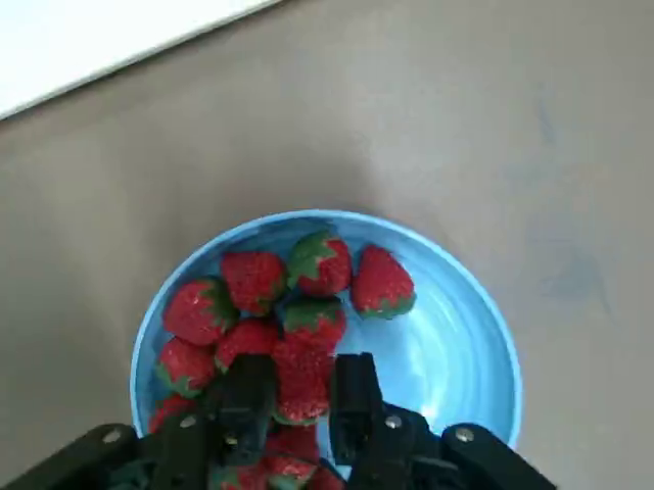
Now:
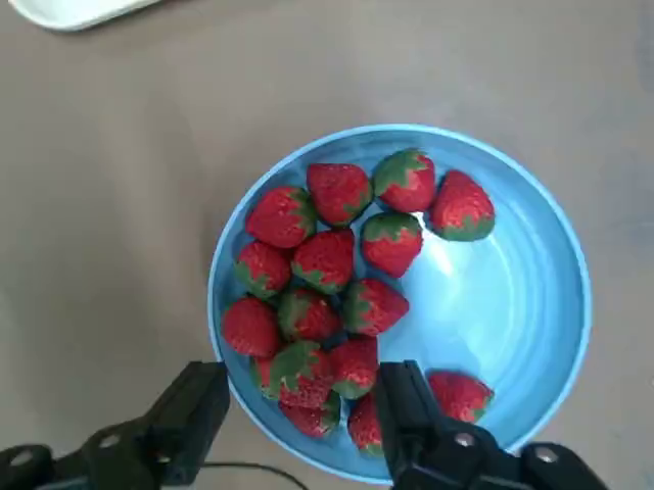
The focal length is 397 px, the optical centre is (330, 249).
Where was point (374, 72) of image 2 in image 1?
[282, 153]
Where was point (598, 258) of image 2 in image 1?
[527, 316]
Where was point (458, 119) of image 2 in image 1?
[371, 192]
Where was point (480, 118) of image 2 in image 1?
[394, 190]
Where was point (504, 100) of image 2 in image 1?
[415, 170]
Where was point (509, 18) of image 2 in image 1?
[409, 91]
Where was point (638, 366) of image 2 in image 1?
[580, 418]
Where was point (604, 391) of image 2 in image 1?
[551, 446]
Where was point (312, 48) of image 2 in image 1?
[216, 133]
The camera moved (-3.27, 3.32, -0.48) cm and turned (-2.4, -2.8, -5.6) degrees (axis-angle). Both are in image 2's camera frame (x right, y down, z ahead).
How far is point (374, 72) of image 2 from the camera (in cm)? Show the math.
In image 1: (282, 153)
Lens distortion: small
With the camera's turn undone = (282, 153) rotated by (2.4, 2.8, 5.6) degrees = (312, 132)
Parallax in x = 312 - 374 = -62 px
Pixels from centre = 312 - 330 = -18 px
Depth = (focal length × move right - pixels from centre × move ahead) / parallax = (397 × (-3.27) - (-18) × (-0.48)) / (-62) = (-1298.19 - 8.64) / (-62) = -1306.83 / (-62) = 21.1 cm
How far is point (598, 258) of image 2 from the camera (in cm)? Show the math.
In image 1: (527, 316)
Lens distortion: small
With the camera's turn undone = (527, 316) rotated by (2.4, 2.8, 5.6) degrees = (543, 321)
Parallax in y = 321 - 258 = 63 px
Pixels from centre = 321 - 249 = 72 px
Depth = (focal length × move down - pixels from centre × move ahead) / parallax = (397 × 3.32 - 72 × (-0.48)) / 63 = (1318.04 - (-34.56)) / 63 = 1352.6 / 63 = 21.5 cm
